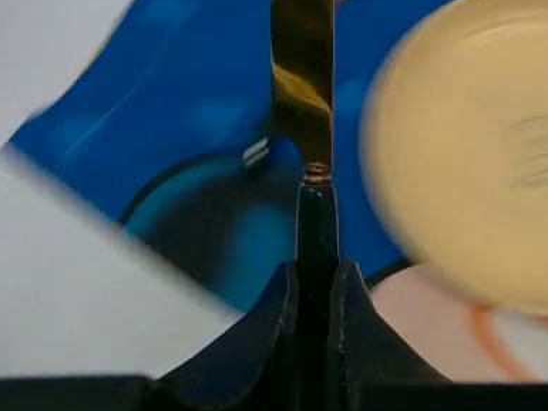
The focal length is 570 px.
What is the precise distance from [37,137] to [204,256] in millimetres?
151

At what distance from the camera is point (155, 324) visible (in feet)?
1.156

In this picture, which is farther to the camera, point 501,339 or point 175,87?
point 175,87

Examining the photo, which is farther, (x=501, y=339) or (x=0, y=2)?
(x=0, y=2)

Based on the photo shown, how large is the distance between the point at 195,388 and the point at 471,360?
263 mm

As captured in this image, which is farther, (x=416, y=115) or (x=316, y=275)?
(x=416, y=115)

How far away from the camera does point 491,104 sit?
32.7 cm

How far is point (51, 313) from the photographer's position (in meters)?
0.372

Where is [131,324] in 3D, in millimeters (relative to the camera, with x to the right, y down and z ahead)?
(-86, 73, 356)

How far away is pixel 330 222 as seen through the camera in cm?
13.9

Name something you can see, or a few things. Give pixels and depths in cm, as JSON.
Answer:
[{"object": "knife", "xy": [306, 57], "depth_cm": 13.4}]

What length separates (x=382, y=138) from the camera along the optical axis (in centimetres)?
32.6

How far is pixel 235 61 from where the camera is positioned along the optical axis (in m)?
0.380

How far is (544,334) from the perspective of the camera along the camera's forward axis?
11.52 inches

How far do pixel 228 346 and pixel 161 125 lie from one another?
0.305m

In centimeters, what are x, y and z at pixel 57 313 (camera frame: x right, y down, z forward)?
(-13.5, 6.8, 37.0)

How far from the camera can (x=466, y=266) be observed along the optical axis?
1.004 feet

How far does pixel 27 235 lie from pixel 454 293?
0.908 ft
